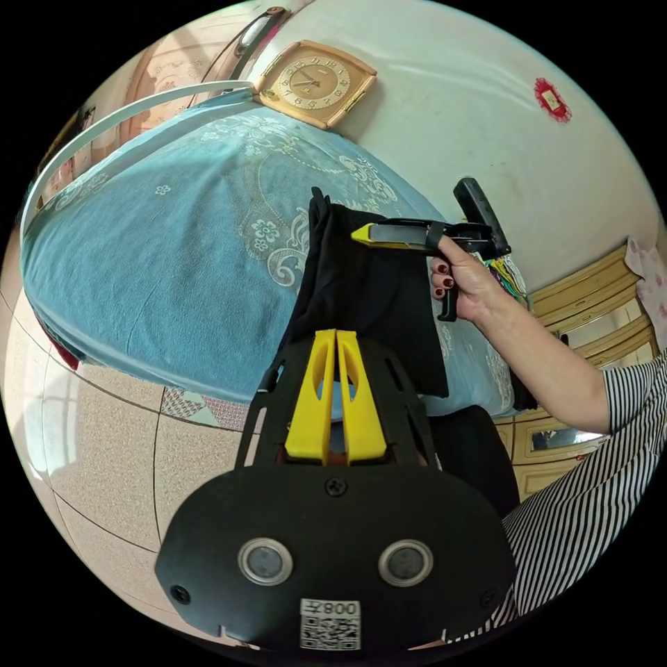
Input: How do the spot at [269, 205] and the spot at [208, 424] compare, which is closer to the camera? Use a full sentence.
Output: The spot at [269, 205] and the spot at [208, 424] differ in depth, and the closer of them is the spot at [269, 205].
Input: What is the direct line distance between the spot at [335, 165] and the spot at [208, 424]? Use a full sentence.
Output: As the crow flies, the spot at [335, 165] to the spot at [208, 424] is 43.2 inches.
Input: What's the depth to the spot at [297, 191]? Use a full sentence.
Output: Along the camera's viewing axis, the spot at [297, 191] is 14.0 inches out.
